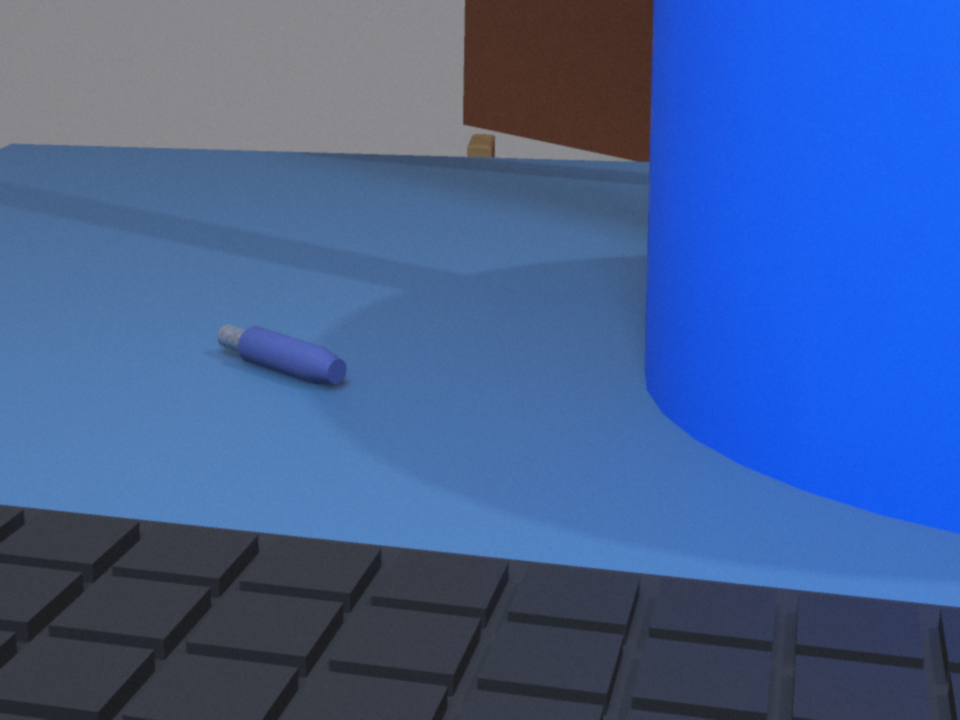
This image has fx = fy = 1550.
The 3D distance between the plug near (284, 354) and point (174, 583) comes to 15cm.
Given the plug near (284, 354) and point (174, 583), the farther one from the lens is the plug near (284, 354).
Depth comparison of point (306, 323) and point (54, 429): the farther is point (306, 323).
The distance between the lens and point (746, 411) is 31cm.
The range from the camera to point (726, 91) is 30cm.
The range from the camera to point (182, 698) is 18cm.
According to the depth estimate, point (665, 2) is 33cm from the camera.
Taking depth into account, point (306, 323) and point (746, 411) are 14cm apart.
